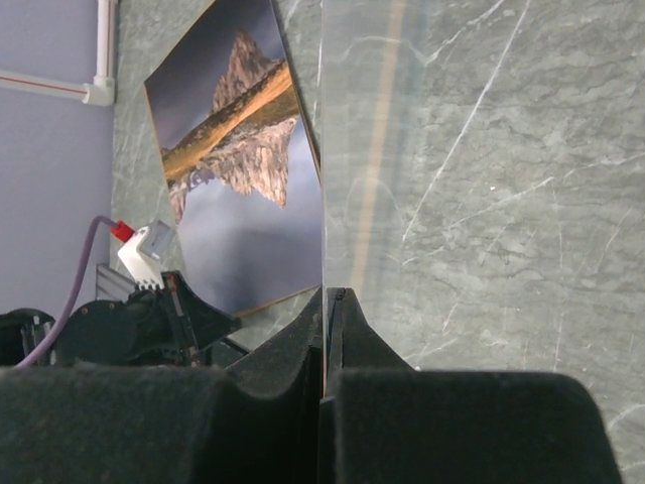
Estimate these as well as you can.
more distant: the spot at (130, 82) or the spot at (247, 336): the spot at (130, 82)
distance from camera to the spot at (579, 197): 303 mm
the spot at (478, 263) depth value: 359 mm
